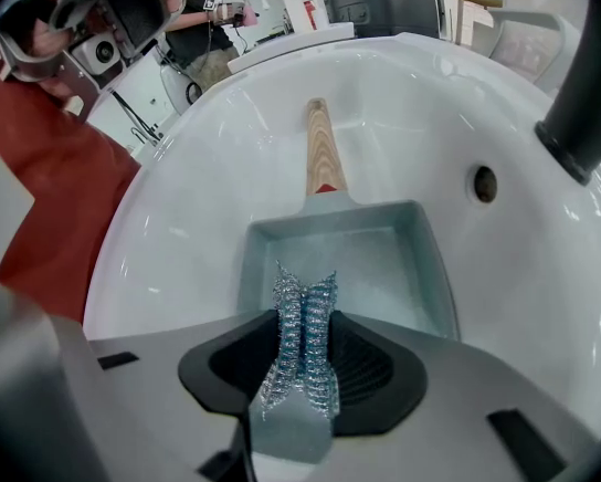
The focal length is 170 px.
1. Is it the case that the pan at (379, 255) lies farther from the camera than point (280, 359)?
yes
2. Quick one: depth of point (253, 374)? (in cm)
Roughly 7.3 centimetres from the viewpoint.
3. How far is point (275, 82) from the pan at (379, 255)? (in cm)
It comes to 25.9 centimetres.
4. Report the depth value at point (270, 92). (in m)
Looks like 0.186 metres.
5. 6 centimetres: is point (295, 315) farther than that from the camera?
yes
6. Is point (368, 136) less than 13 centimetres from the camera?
no
